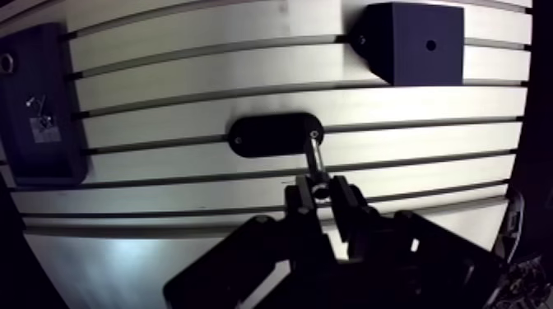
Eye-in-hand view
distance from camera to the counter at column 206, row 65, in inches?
That's 12.5 in.
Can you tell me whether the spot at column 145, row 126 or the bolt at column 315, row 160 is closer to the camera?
That's the bolt at column 315, row 160.
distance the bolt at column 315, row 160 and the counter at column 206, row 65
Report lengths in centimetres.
About 18.5 cm.
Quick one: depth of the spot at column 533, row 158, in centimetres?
36.0 cm, roughly.
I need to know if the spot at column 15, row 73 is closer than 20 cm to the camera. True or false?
False
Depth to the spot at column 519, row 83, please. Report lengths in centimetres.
I'd estimate 31.5 cm.
